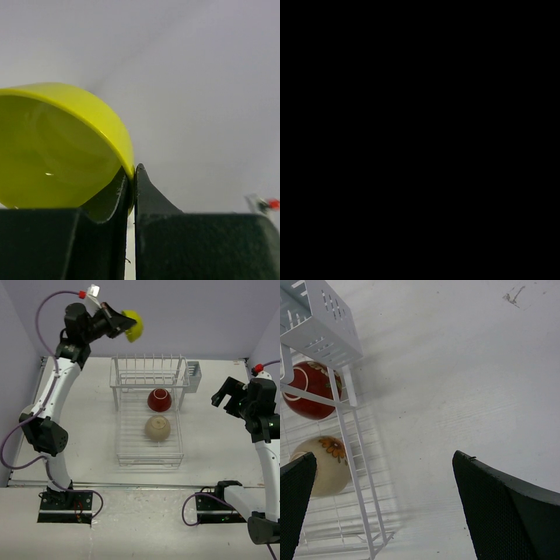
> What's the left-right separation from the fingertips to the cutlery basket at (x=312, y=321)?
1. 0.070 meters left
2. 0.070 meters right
1. 0.070 meters left
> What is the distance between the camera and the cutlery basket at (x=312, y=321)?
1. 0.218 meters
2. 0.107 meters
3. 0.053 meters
1. 0.218 meters
